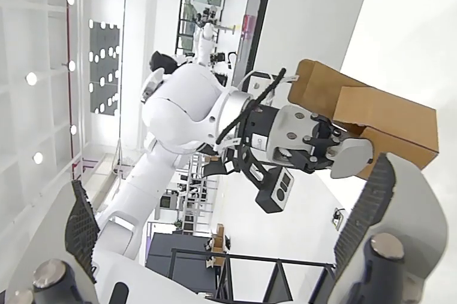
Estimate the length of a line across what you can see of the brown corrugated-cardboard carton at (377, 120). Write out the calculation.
Actual size ≈ 19.4 cm
Edge pixels: (292, 86), (437, 145)
Apparent size = √((437 − 292)² + (145 − 86)²) = 157 px
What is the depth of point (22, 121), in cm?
507.0
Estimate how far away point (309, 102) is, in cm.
40.0
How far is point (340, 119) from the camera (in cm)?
32.8
